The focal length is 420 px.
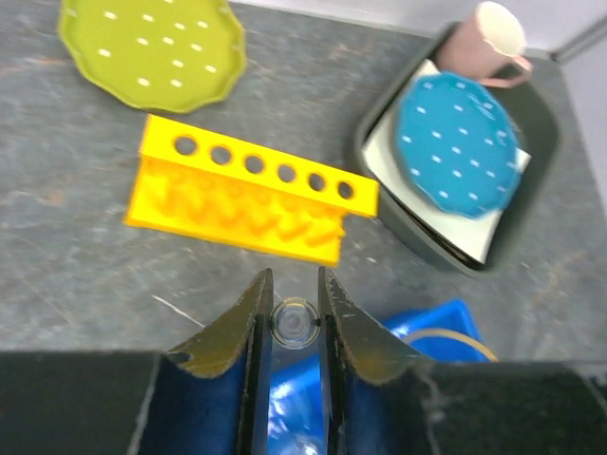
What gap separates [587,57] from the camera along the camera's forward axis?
77.1cm

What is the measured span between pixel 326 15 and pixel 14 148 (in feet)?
1.423

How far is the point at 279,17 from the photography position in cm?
55.5

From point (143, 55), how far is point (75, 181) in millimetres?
161

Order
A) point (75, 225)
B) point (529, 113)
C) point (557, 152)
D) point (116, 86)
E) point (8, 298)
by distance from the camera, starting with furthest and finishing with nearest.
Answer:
point (529, 113) → point (557, 152) → point (116, 86) → point (75, 225) → point (8, 298)

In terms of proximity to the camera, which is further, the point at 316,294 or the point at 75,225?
the point at 316,294

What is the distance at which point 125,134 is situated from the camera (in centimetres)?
43.5

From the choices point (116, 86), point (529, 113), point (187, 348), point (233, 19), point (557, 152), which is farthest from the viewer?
point (529, 113)

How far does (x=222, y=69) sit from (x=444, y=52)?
325mm

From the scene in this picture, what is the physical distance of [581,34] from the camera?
76.3 cm

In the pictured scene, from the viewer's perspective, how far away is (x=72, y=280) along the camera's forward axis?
0.381 meters

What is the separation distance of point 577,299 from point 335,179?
1.588ft

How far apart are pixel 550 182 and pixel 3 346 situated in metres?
0.771

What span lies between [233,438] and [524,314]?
62.7cm

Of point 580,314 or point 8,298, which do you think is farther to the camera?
point 580,314

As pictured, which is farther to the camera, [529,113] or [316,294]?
[529,113]

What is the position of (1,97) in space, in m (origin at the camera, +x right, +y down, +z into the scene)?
(-0.295, -0.127, 0.398)

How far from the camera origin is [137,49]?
0.455 m

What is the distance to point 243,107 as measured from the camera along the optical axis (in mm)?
498

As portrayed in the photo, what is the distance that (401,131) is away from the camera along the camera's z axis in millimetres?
516

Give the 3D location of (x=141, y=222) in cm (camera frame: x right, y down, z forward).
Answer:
(-16.0, -0.5, 40.8)

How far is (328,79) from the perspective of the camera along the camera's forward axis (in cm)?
56.0

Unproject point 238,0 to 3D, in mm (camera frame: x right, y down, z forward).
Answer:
(-86, -298, 539)
